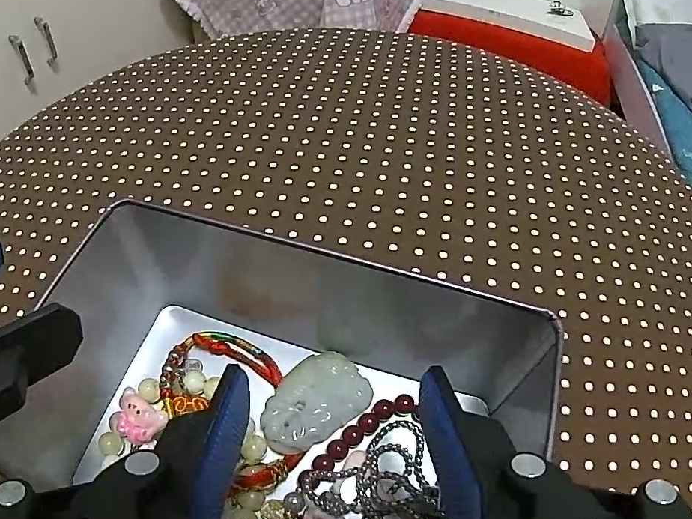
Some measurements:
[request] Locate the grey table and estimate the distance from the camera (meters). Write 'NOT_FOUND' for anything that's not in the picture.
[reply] NOT_FOUND
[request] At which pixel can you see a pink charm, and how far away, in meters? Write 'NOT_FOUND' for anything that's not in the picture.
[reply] [138, 414], 0.15 metres
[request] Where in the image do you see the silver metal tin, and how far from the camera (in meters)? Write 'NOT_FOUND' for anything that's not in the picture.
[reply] [317, 282], 0.14 metres
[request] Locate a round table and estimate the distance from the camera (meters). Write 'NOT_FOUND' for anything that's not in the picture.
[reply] [409, 163], 0.25 metres
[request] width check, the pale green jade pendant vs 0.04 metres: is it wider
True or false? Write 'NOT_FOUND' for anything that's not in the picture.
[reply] false
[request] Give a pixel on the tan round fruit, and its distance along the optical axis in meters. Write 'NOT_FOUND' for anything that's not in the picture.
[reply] NOT_FOUND
